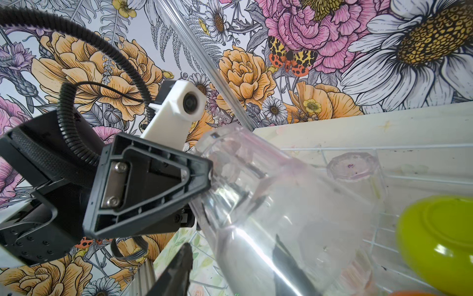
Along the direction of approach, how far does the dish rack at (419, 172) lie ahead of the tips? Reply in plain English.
For the fingertips to be even with the dish rack at (419, 172), the arm must advance 0.182 m.

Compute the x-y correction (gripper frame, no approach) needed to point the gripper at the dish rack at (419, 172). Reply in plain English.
The in-plane displacement from the gripper axis to the dish rack at (419, 172) amounts to 0.331 m to the right and 0.064 m down.

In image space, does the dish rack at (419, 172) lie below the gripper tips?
No.

